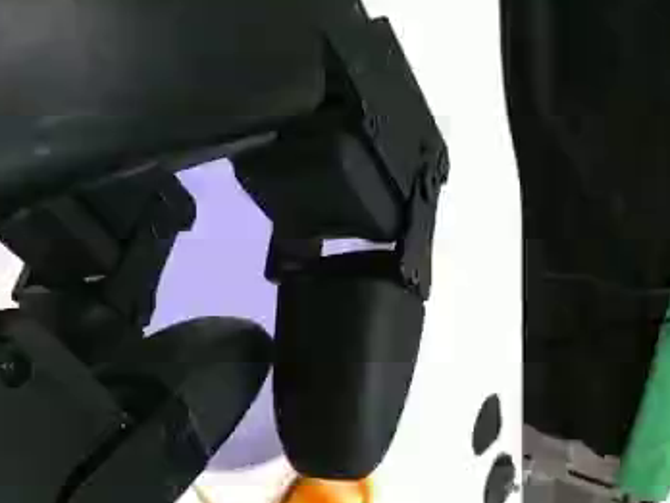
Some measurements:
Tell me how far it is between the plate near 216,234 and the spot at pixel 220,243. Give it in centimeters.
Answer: 0.6 centimeters
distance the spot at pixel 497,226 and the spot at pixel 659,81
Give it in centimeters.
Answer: 36.1 centimeters
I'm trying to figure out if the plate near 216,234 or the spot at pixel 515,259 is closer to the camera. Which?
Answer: the plate near 216,234
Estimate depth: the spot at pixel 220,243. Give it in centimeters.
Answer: 35.4 centimeters
